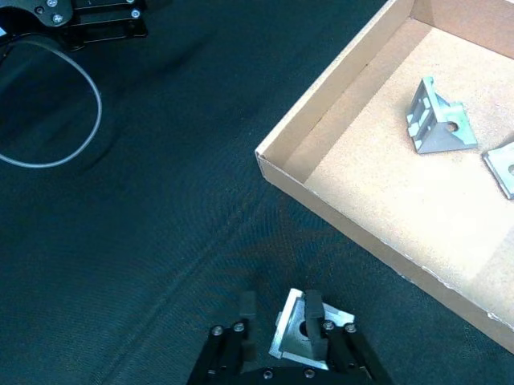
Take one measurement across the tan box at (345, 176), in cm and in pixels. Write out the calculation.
Real span ≈ 15.6 cm
Opposite edges: (264, 176), (491, 176)
Apparent span = 491 - 264 = 227 px
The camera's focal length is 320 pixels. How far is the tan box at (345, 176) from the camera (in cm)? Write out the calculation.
Distance from the camera = focal length · real span / apparent span = 320 · 15.6 / 227 = 22.0 cm
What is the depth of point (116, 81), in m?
0.297
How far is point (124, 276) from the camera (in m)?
0.227
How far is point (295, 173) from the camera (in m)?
0.236
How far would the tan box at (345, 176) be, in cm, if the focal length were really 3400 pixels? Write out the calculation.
Distance from the camera = focal length · real span / apparent span = 3400 · 15.6 / 227 = 233.7 cm
